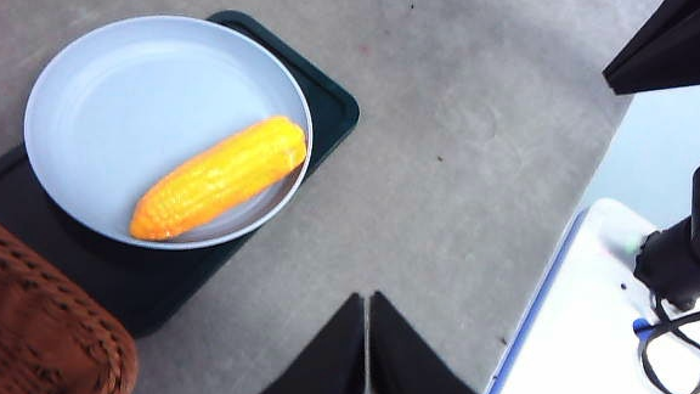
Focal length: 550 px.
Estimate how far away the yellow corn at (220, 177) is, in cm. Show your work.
True span ≈ 14.2 cm
Endpoints: (130, 229), (302, 131)
Span in the image = √((302 - 130)² + (229 - 131)²) = 198 px
Depth = focal length × true span / span in the image = 550 × 14.2 / 198 = 39.4 cm
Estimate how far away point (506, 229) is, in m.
0.49
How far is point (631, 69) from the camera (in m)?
0.27
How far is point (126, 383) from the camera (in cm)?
29.3
